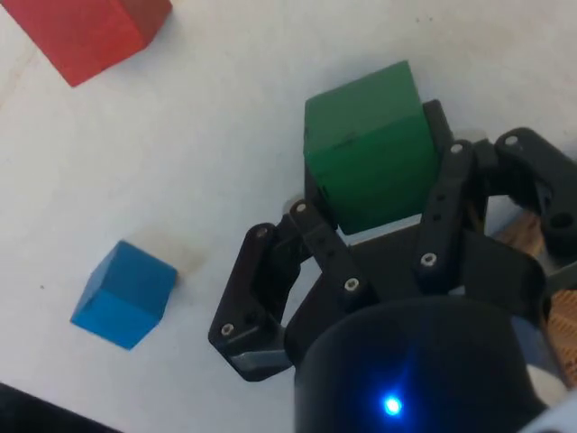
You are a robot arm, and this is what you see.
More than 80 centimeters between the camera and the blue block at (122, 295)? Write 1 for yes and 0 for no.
0
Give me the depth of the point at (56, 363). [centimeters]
51.6 centimeters
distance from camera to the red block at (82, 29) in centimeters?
25.2 centimeters
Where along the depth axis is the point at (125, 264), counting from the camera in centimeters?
39.3 centimeters
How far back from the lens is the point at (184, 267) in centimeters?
42.1 centimeters
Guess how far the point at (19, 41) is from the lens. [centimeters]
31.2 centimeters
